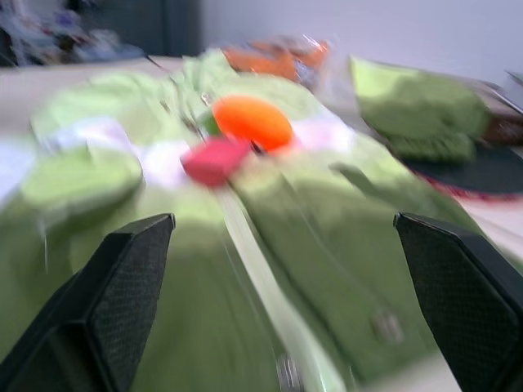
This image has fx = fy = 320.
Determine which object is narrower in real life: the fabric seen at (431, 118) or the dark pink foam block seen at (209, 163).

dark pink foam block

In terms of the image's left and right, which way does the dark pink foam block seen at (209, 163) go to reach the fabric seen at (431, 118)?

right

